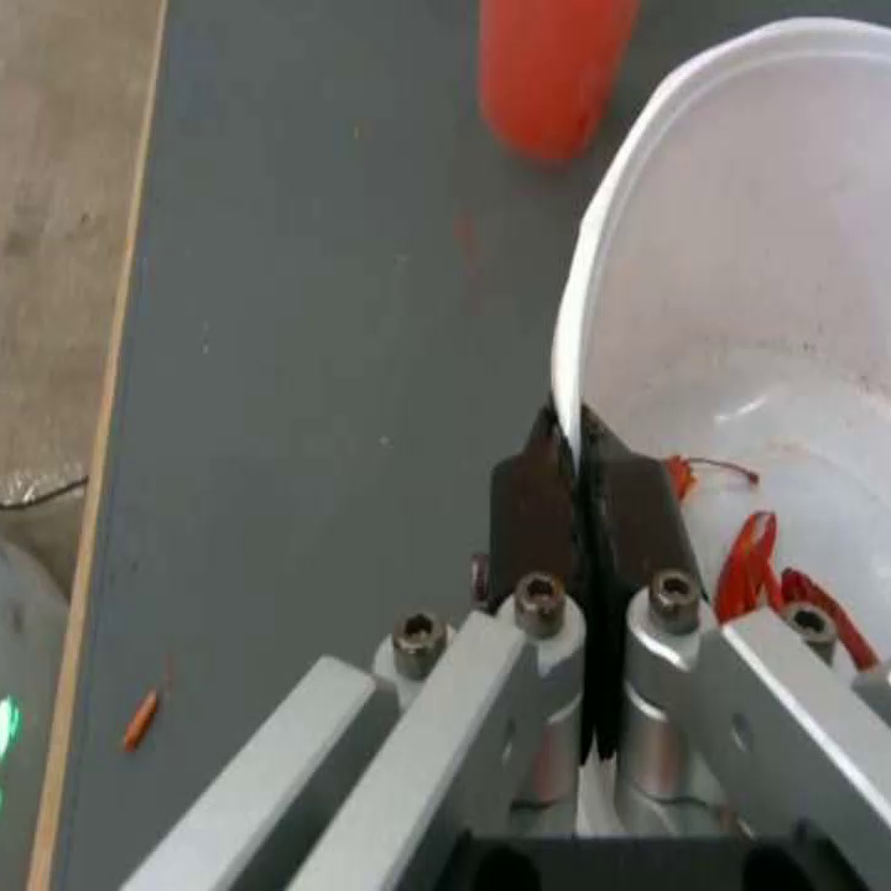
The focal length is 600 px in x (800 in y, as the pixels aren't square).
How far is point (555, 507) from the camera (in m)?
0.109
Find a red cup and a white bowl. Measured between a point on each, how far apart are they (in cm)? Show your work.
Red cup: at (550, 62), depth: about 22.3 cm
White bowl: at (860, 249), depth: about 20.4 cm
Offset in the image plane: about 12.0 cm
Depth offset = 22.3 - 20.4 = 1.9 cm
Straight-line distance = sqrt(offset in the image plane^2 + depth offset^2) = sqrt(12.0^2 + 1.9^2) = 12.1 cm
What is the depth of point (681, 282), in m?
0.203
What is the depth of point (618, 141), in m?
0.266
